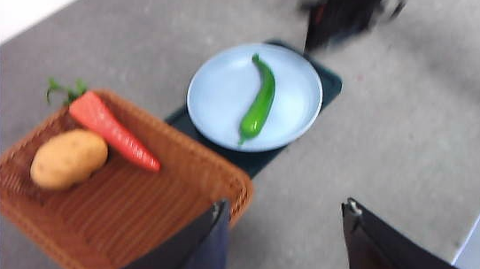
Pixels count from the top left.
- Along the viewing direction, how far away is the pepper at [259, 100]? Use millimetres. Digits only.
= 589
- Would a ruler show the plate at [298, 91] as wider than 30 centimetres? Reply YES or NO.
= NO.
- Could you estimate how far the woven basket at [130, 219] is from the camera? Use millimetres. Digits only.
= 503
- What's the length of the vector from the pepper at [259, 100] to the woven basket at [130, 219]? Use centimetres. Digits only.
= 23.5
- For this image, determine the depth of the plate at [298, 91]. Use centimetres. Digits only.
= 62.5
